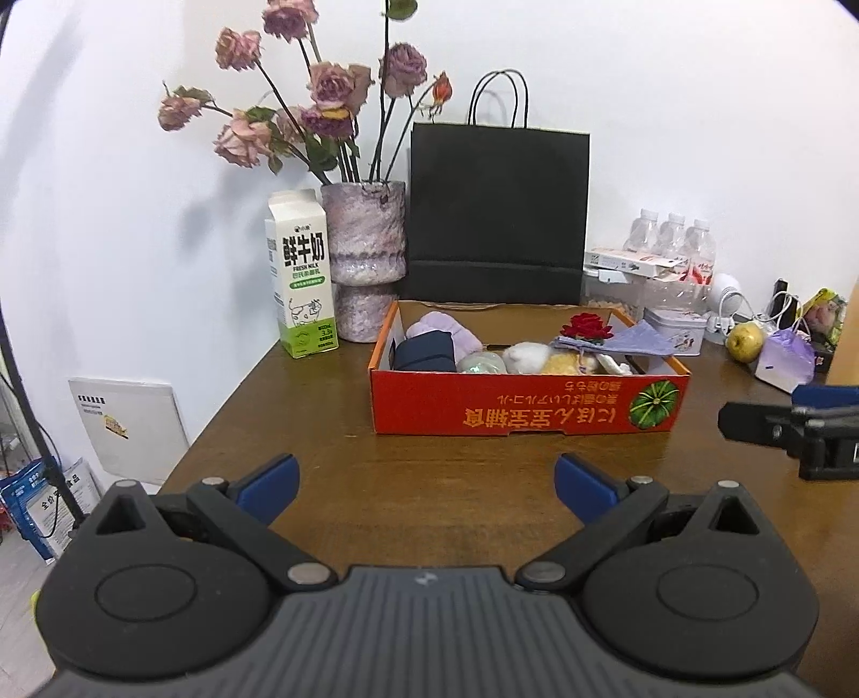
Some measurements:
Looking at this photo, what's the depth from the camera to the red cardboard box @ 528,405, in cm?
Roughly 36.8 cm.

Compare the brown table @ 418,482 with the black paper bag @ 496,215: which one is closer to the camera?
The nearer one is the brown table.

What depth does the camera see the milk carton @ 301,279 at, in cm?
Around 51.9 cm.

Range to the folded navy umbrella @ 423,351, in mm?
About 453 mm.

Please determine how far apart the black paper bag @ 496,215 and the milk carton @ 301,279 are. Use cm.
My estimate is 28.3 cm.

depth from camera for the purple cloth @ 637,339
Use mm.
About 439 mm.

